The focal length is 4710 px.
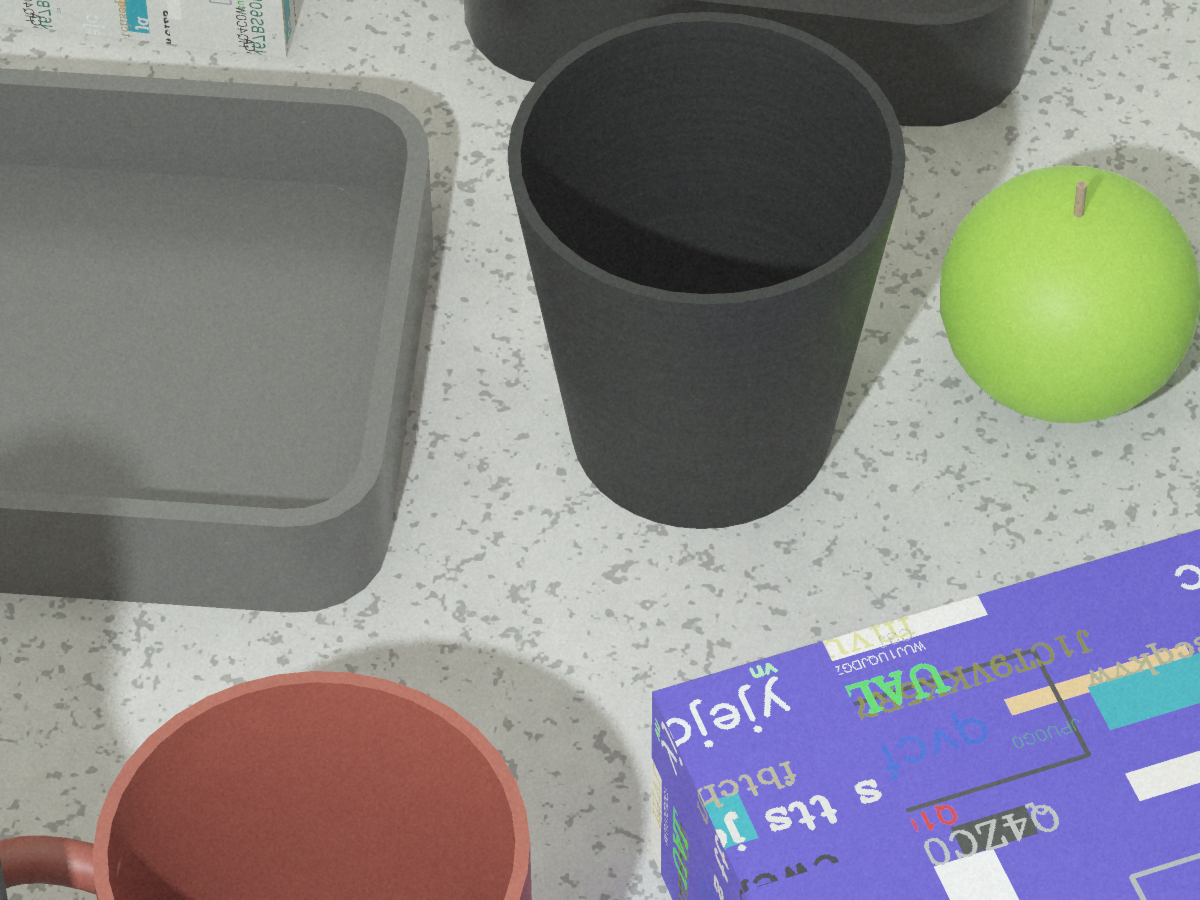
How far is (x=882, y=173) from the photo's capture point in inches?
42.83

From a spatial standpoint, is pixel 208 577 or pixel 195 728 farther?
pixel 208 577

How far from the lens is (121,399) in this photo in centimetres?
115.7

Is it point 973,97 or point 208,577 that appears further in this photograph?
point 973,97

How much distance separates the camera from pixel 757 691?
1.025 metres

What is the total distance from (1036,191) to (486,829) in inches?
9.19

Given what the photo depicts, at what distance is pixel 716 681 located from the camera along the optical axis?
102.7cm

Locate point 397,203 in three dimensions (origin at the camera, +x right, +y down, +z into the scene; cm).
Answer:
(-5.2, -6.3, 119.7)

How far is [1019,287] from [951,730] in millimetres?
141

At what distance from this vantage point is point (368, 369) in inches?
45.76

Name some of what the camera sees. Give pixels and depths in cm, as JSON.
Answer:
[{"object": "cup", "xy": [704, 208], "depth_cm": 114.4}]

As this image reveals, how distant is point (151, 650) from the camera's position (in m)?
1.112

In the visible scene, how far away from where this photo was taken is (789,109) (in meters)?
1.116

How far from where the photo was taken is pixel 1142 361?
112.1cm

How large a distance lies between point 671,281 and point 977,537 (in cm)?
10.0

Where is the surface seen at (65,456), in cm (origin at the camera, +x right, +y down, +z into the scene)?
(-13.0, 0.2, 114.5)

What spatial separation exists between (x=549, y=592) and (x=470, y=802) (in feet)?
0.445

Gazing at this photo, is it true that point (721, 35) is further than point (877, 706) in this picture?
Yes
